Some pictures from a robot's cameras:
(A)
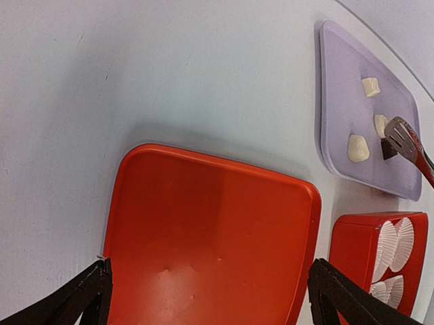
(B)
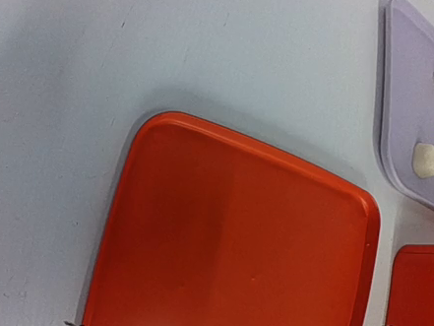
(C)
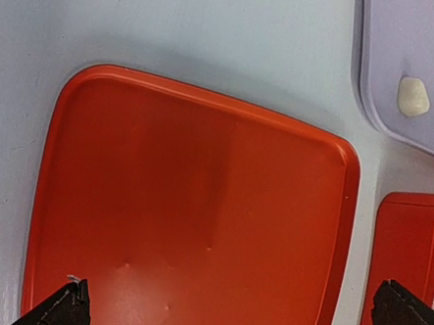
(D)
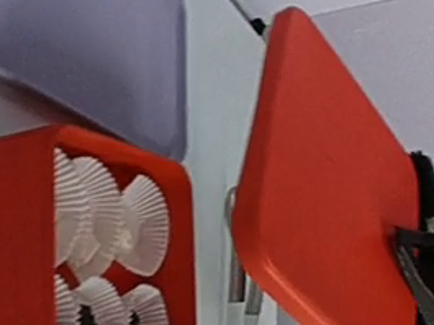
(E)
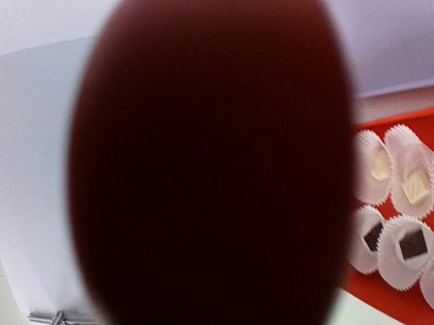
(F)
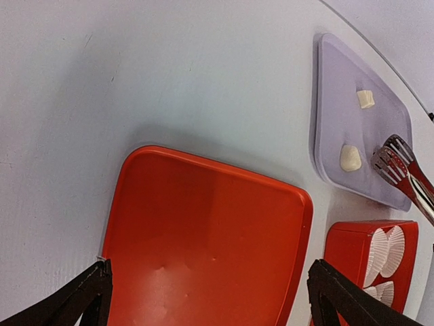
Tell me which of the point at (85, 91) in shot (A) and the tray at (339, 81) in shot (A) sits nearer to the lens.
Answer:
the point at (85, 91) in shot (A)
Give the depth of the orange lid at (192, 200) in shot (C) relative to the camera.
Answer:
17.0 cm
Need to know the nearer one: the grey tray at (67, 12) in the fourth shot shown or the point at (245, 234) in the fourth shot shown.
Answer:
the point at (245, 234) in the fourth shot shown
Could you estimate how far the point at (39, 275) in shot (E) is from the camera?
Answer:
63.4 cm
